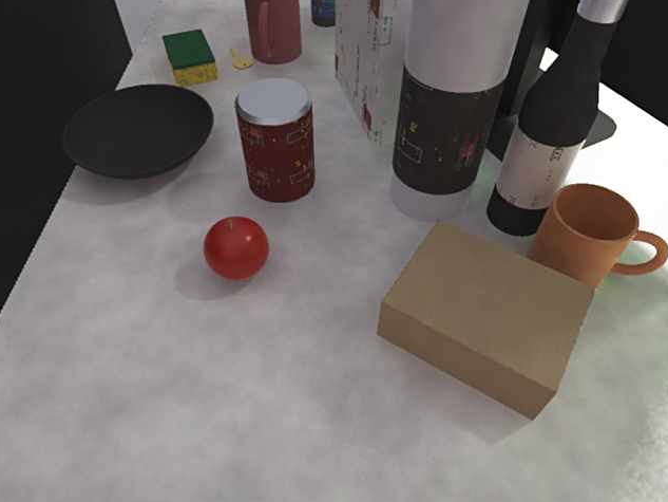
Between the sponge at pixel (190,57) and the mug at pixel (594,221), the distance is 53.1 centimetres.
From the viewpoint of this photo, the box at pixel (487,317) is 38.7 centimetres away.
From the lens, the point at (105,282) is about 47.4 centimetres away.
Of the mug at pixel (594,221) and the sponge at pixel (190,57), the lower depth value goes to the mug.
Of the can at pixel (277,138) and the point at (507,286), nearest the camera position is the point at (507,286).
